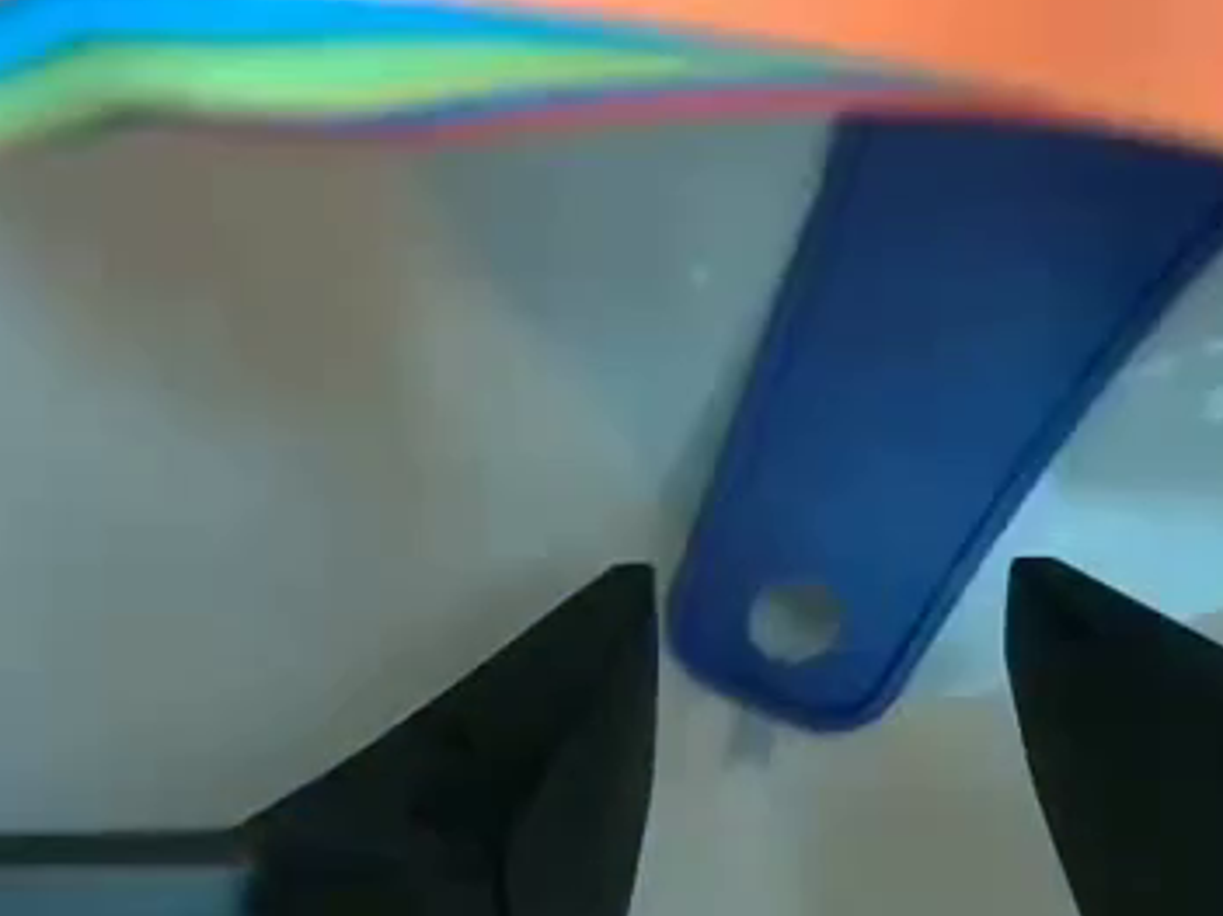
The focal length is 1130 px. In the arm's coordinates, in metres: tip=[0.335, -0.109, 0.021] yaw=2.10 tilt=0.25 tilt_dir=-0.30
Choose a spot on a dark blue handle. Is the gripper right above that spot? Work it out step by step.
Dark blue handle: pixel (942, 374)
Going straight down, the gripper lands at: (851, 483)
Gap right in the image ≈ 0.009 m
Gap up in the image ≈ 0.014 m
Image right, in the arm's axes = (cos(yaw), sin(yaw)) = (cos(2.10), sin(2.10)) = (-0.505, 0.863)
Image up, in the arm's axes = (-sin(yaw), cos(yaw)) = (-0.863, -0.505)
Move = gap right × image right + gap up × image up = 0.009 × (-0.505, 0.863) + 0.014 × (-0.863, -0.505) = (-0.017, 0.001) m
Goal = tip + move = (0.335, -0.109) + (-0.017, 0.001) = (0.318, -0.108) m
Distance to move = √((-0.017)² + 0.001²) = 0.017 m
Lined up (within 0.02 m)? 0.017 < 0.02, so yes
